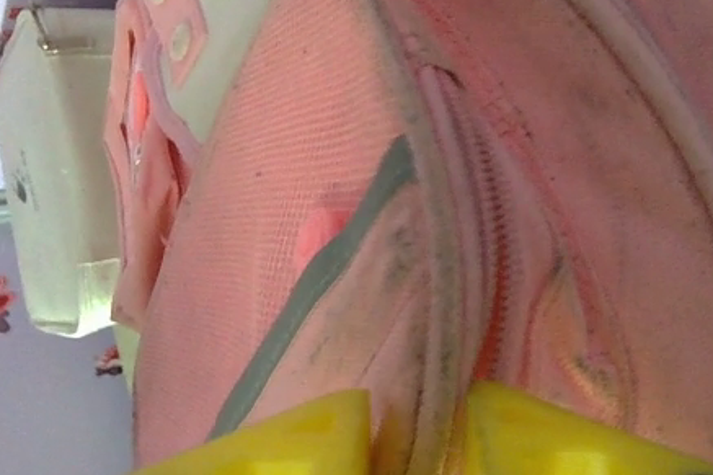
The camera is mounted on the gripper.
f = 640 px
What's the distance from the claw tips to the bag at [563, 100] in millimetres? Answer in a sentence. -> The distance from the fingertips to the bag at [563, 100] is 61 millimetres.
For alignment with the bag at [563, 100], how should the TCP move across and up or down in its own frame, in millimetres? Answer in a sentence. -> It's 28 millimetres right and 34 millimetres up in the gripper's frame.
